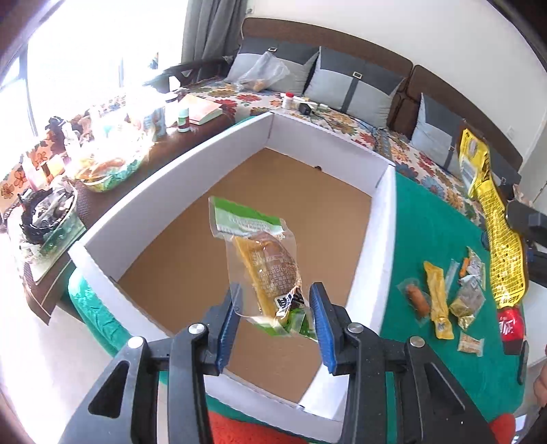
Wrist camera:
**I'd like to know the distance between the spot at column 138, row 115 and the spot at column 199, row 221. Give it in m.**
0.528 m

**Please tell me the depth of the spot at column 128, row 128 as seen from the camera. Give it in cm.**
50.6 cm

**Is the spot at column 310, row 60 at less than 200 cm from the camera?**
yes

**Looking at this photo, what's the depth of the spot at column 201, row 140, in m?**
0.668 m

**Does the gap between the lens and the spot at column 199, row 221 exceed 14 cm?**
yes

